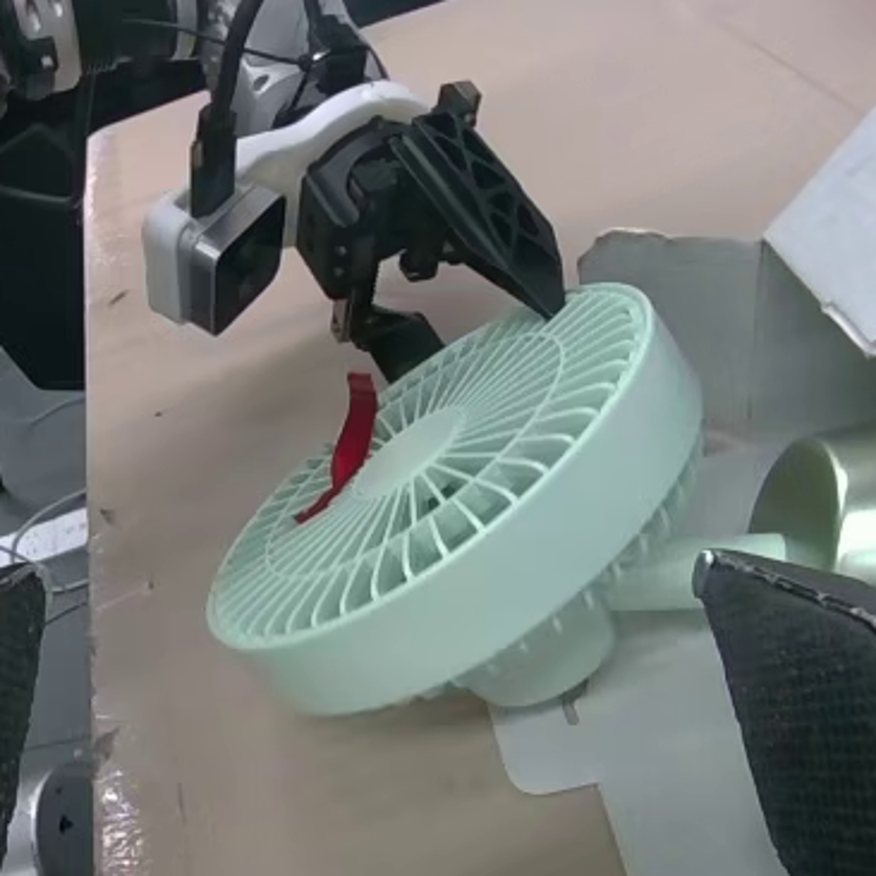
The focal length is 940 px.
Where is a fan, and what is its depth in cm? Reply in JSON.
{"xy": [525, 472], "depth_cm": 20.2}
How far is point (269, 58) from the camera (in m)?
0.316
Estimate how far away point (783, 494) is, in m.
0.243
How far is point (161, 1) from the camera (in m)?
0.323
